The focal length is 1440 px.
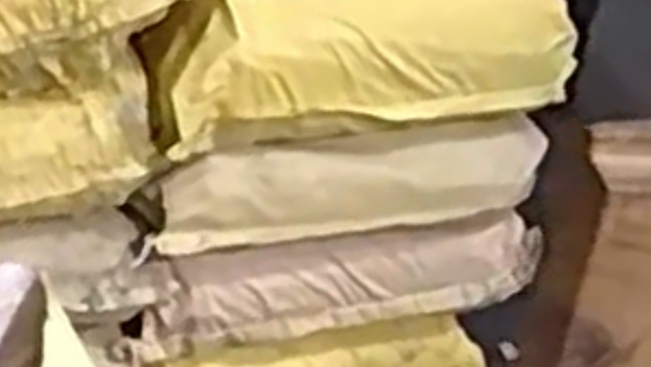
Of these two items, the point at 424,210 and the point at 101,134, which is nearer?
the point at 101,134

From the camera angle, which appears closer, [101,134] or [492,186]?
[101,134]

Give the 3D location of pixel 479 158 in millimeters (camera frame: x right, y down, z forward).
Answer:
(155, -25, 1452)

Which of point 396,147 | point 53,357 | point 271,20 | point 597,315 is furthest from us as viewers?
point 396,147

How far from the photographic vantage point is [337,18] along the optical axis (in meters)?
1.306

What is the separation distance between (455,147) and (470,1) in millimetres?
161

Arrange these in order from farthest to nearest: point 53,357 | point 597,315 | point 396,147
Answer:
point 396,147
point 53,357
point 597,315

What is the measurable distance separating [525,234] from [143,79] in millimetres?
447

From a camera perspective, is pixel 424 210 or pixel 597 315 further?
pixel 424 210

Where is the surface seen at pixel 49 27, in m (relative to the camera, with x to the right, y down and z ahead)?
(-0.243, -0.137, 1.251)

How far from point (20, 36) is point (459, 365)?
0.599 metres

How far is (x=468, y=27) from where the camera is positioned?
4.472 feet

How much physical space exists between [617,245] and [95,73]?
40.32 inches

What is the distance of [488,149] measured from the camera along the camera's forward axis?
4.763 ft

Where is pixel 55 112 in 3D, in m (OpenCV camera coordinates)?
(-0.243, -0.064, 1.285)

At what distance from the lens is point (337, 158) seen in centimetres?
138.3

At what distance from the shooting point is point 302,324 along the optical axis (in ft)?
4.741

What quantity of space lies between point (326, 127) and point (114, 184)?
0.673ft

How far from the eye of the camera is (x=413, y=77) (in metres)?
1.362

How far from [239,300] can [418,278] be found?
8.00 inches

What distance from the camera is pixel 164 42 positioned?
1312mm

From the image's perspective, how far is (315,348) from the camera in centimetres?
147.0

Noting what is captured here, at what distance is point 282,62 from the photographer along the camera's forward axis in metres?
1.291
